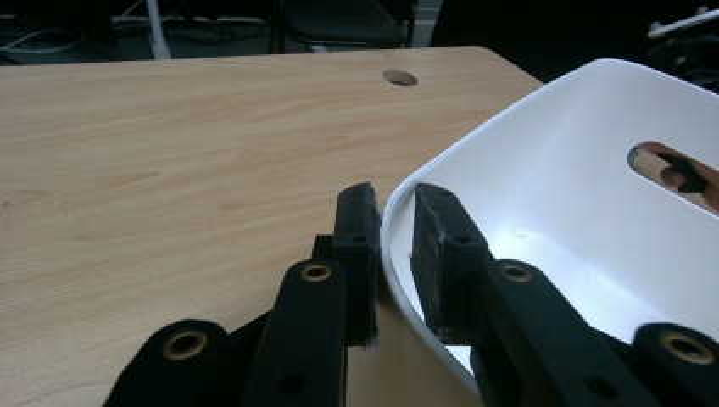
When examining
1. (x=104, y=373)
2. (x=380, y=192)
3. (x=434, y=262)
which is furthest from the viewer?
(x=380, y=192)

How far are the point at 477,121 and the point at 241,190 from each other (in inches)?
11.85

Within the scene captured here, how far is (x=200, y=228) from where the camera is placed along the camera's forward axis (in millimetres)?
260

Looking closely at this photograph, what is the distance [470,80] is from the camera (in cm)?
54.1

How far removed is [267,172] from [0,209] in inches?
6.95

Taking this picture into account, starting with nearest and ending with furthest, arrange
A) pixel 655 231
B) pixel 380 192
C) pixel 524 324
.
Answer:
pixel 524 324, pixel 655 231, pixel 380 192

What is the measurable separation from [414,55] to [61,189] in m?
0.482

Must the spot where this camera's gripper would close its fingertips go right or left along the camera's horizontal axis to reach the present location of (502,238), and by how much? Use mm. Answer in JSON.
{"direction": "right", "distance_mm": 96}

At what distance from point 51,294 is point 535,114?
29.9 cm

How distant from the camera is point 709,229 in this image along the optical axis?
9.01 inches

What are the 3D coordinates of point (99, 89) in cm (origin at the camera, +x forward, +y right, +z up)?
(35.8, -25.5, 11.3)

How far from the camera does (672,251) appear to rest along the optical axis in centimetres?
24.4

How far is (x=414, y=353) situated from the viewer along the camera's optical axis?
8.3 centimetres

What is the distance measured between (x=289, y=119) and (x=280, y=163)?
7.3cm

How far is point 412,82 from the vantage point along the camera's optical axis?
49.9 centimetres

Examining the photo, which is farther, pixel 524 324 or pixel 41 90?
pixel 41 90

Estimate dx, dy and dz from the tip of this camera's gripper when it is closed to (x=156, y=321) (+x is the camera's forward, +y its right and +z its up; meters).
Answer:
(0.094, -0.125, -0.059)

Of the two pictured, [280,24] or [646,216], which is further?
[280,24]

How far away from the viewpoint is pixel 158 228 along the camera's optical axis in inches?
9.99

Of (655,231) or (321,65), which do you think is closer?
(655,231)

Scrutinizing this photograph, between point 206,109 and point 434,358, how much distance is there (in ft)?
1.167

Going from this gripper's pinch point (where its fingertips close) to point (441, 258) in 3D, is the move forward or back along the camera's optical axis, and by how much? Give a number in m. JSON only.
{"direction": "back", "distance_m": 0.036}

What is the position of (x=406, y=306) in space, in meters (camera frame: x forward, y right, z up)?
(0.086, 0.011, -0.024)

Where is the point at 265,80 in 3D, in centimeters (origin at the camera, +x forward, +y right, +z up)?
(42.7, -10.9, 14.4)

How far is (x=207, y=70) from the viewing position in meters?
0.422

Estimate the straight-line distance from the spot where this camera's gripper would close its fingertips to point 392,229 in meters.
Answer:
0.012

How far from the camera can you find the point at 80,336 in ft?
0.640
